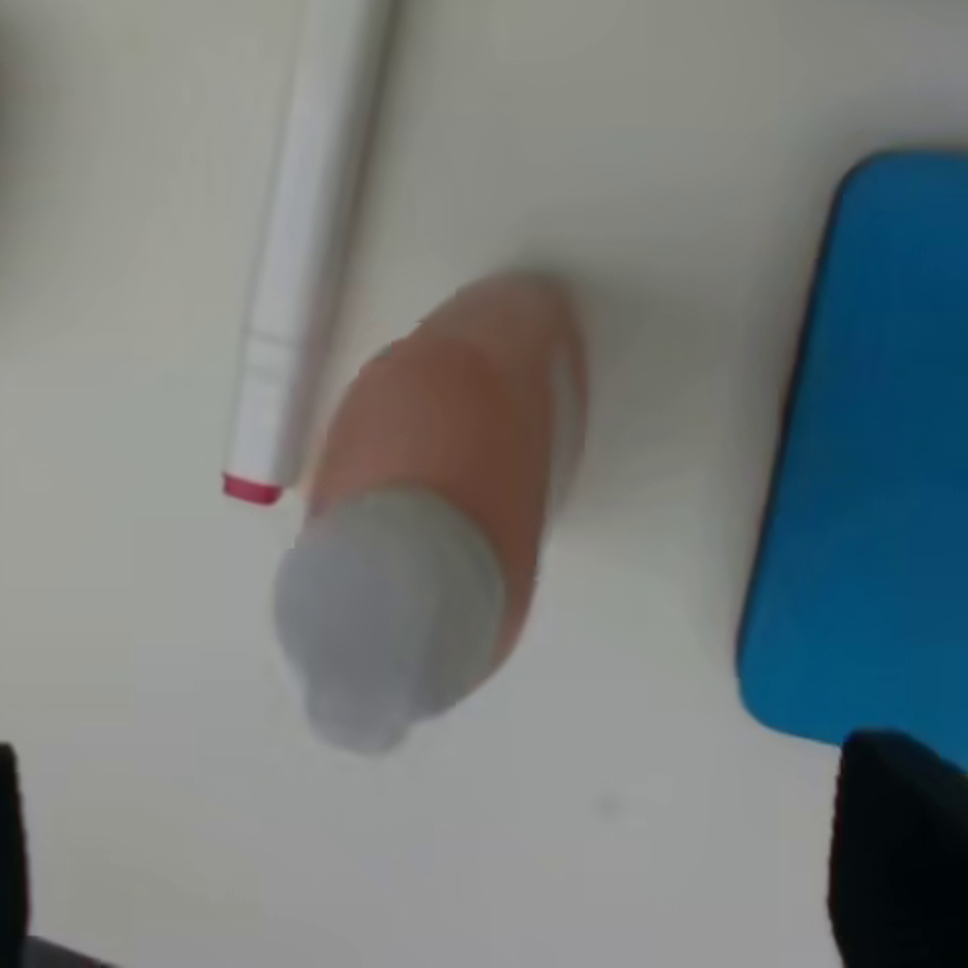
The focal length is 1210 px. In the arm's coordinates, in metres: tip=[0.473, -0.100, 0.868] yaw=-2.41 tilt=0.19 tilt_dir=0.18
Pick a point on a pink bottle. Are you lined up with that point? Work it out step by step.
Pink bottle: at (442, 474)
Spot straight below the gripper: (462, 697)
Error right in the picture ~ -0.005 m
Error up in the picture ~ 0.020 m
Picture right, in the arm's axes = (cos(yaw), sin(yaw)) = (cos(-2.41), sin(-2.41)) = (-0.744, -0.668)
Picture up, in the arm's axes = (-sin(yaw), cos(yaw)) = (0.668, -0.744)
Move = error right * picture right + error up * picture up = -0.005 * (-0.744, -0.668) + 0.020 * (0.668, -0.744) = (0.017, -0.012) m
Target = tip + move = (0.473, -0.100) + (0.017, -0.012) = (0.490, -0.112) m
Distance to move = sqrt(0.017**2 + (-0.012)**2) = 0.021 m
Lined up (within 0.02 m)? 0.021 >= 0.02, so no
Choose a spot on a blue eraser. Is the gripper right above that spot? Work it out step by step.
Blue eraser: at (894, 547)
Spot straight below the gripper: (462, 697)
Error right in the picture ~ 0.069 m
Error up in the picture ~ -0.010 m, after correcting for the viewing angle (in raw pixels, the point is above the landing spot)
Picture right, in the arm's axes = (cos(yaw), sin(yaw)) = (cos(-2.41), sin(-2.41)) = (-0.744, -0.668)
Picture up, in the arm's axes = (-sin(yaw), cos(yaw)) = (0.668, -0.744)
Move = error right * picture right + error up * picture up = 0.069 * (-0.744, -0.668) + (-0.010) * (0.668, -0.744) = (-0.058, -0.039) m
Target = tip + move = (0.473, -0.100) + (-0.058, -0.039) = (0.415, -0.139) m
Distance to move = sqrt((-0.058)**2 + (-0.039)**2) = 0.070 m
Lined up (within 0.02 m)? 0.070 >= 0.02, so no
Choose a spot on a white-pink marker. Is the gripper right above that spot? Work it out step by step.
White-pink marker: at (315, 224)
Spot straight below the gripper: (462, 697)
Error right in the picture ~ -0.040 m
Error up in the picture ~ 0.045 m
Picture right, in the arm's axes = (cos(yaw), sin(yaw)) = (cos(-2.41), sin(-2.41)) = (-0.744, -0.668)
Picture up, in the arm's axes = (-sin(yaw), cos(yaw)) = (0.668, -0.744)
Move = error right * picture right + error up * picture up = -0.040 * (-0.744, -0.668) + 0.045 * (0.668, -0.744) = (0.060, -0.007) m
Target = tip + move = (0.473, -0.100) + (0.060, -0.007) = (0.533, -0.107) m
Distance to move = sqrt(0.060**2 + (-0.007)**2) = 0.060 m
Lined up (within 0.02 m)? 0.060 >= 0.02, so no
